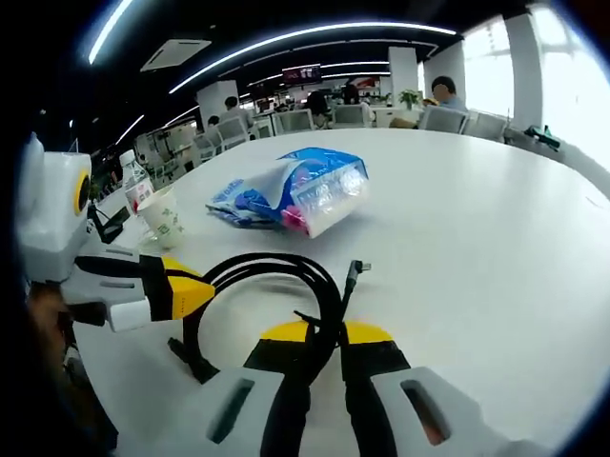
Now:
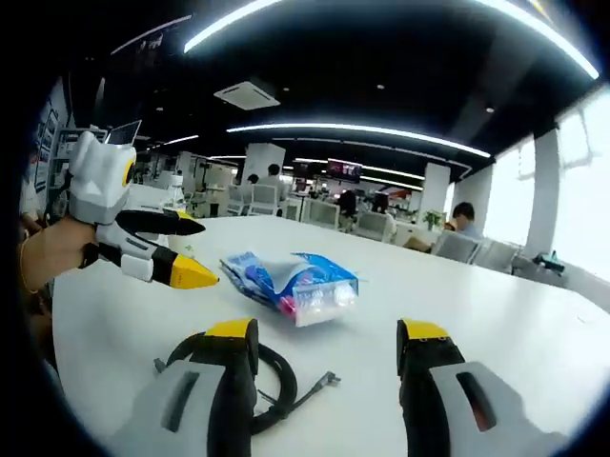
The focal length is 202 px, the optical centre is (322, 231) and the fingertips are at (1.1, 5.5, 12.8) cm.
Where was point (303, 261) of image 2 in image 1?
[291, 160]
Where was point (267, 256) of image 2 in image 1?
[252, 173]
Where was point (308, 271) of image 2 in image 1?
[301, 168]
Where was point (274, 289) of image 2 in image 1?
[271, 205]
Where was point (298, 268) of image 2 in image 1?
[289, 169]
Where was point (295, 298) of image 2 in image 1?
[298, 204]
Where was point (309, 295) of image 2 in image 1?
[313, 194]
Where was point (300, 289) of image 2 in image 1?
[300, 191]
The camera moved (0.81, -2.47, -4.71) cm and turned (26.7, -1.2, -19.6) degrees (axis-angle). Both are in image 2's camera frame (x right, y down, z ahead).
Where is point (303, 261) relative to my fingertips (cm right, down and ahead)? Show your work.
Match in image 1: (291, 160)
Lens distortion: too large to triangulate
Depth by eye ≈ 27.9 cm
Right of the camera = (x − centre x) × depth / focal length = (303 − 322) × 27.9 / 202 = -2.6 cm
Down from the camera = (y − centre y) × depth / focal length = (261 − 231) × 27.9 / 202 = 4.1 cm
Offset = (right, down, depth) − fingertips = (-2.6, 4.1, 27.9) − (1.1, 5.5, 12.8) = (-3.7, -1.4, 15.1) cm
Between the fingers? no
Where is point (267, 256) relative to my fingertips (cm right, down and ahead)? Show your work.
Match in image 1: (252, 173)
Lens distortion: small
Corrected for the turn = (252, 173) rotated by (-26.7, 1.2, 19.6) degrees = (266, 249)
Parallax in y = 249 − 256 = -7 px, too small to triangulate
Depth by eye ≈ 29.2 cm
Right of the camera ≈ -8.3 cm
Down from the camera ≈ 3.7 cm
Offset = (right, down, depth) − fingertips = (-8.3, 3.7, 29.2) − (1.1, 5.5, 12.8) = (-9.4, -1.8, 16.4) cm
Between the fingers? no
